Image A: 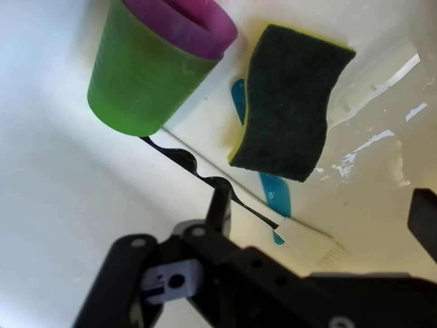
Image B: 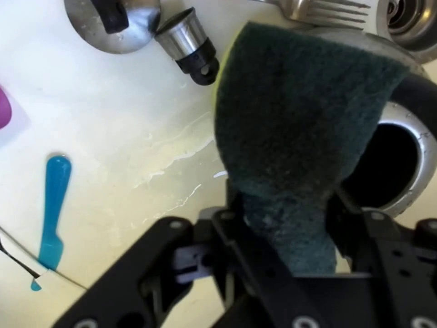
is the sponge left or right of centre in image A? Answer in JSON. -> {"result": "right"}
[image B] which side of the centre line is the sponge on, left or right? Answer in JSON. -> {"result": "right"}
